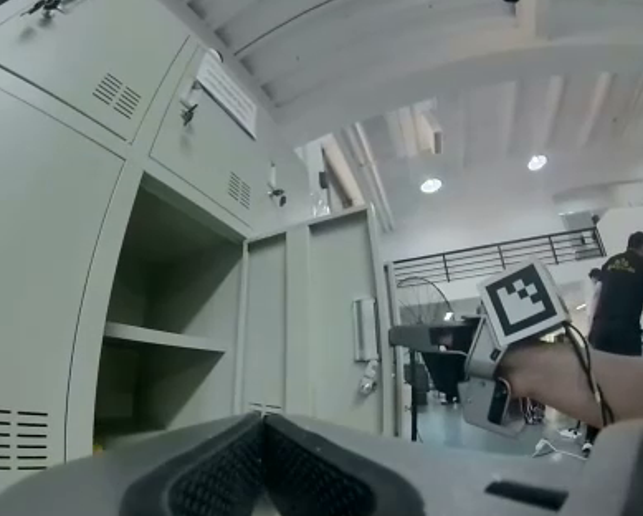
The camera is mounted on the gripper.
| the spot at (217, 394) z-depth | 39.9 centimetres. |
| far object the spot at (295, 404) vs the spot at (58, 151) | The spot at (295, 404). |
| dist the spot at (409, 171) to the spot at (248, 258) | 612.4 centimetres. |
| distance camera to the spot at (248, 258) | 48.7 centimetres. |
